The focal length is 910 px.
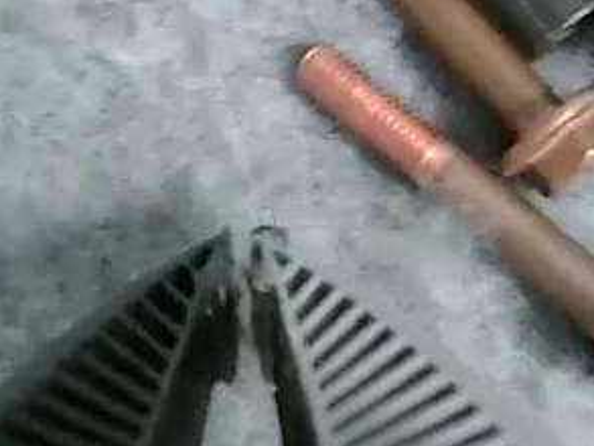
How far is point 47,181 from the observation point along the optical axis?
149mm

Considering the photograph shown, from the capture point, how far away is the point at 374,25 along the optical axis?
0.496 feet

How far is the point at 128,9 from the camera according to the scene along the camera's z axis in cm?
15.2

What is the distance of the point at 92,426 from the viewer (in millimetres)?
97

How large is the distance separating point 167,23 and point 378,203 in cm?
4.7

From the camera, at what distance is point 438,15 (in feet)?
0.467

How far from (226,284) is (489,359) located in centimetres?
4.5

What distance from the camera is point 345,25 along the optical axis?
15.1cm

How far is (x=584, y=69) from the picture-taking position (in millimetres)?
150

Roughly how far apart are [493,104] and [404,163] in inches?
0.65

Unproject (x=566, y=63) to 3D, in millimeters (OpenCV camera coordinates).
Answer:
(44, -26, 150)

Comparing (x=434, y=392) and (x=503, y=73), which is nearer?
(x=434, y=392)

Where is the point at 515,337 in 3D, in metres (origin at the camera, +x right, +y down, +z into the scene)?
(0.034, 0.017, 0.145)

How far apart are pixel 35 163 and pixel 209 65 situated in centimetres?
3.3

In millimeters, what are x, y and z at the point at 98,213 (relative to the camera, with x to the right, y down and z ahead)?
(-32, -1, 148)

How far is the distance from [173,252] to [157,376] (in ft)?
0.139

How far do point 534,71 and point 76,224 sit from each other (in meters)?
0.076

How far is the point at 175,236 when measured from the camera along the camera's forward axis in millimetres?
147

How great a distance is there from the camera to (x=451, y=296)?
14.6 cm

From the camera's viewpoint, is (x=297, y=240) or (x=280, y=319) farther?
(x=297, y=240)
